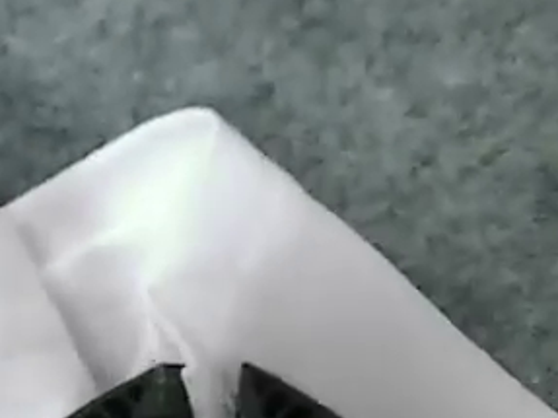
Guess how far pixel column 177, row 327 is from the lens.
12.4 centimeters
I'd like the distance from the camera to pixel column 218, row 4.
11.6 centimeters
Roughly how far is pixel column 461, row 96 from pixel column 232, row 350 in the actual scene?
4.8 centimeters
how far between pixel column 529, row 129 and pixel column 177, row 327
5.7 centimeters
